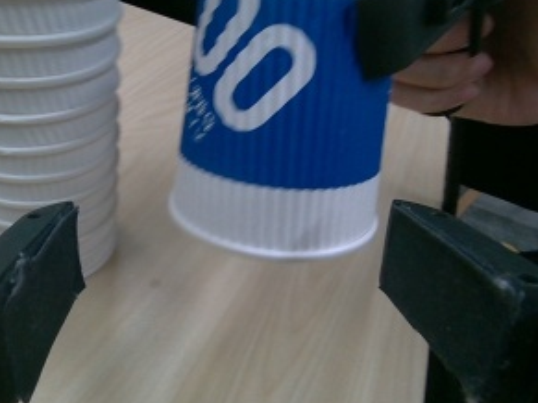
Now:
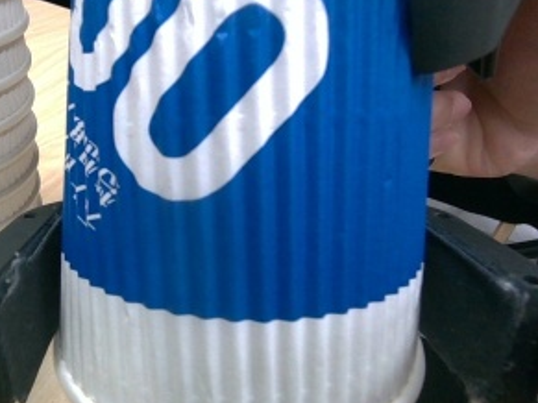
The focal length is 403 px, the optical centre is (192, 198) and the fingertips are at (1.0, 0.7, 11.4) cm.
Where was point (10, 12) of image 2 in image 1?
[107, 4]
